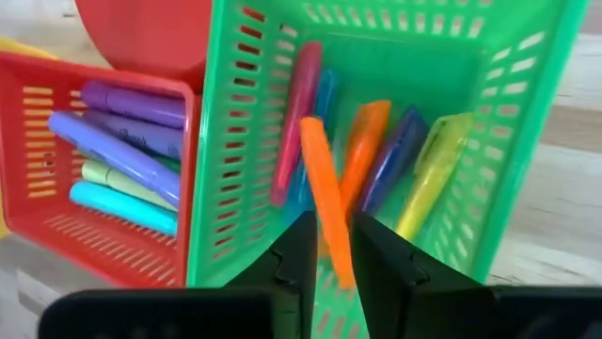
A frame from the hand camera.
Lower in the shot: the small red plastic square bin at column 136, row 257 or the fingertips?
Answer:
The small red plastic square bin at column 136, row 257 is lower in the shot.
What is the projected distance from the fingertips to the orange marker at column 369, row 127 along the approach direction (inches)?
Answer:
About 1.6 inches, forward only.
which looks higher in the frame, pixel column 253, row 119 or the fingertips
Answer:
In the frame, pixel column 253, row 119 appears higher than the fingertips.
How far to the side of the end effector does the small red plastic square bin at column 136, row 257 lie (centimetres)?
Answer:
Something like 11.5 centimetres left.
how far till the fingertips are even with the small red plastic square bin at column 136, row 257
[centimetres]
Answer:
Around 5.7 centimetres forward.
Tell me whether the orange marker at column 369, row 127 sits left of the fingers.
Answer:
no
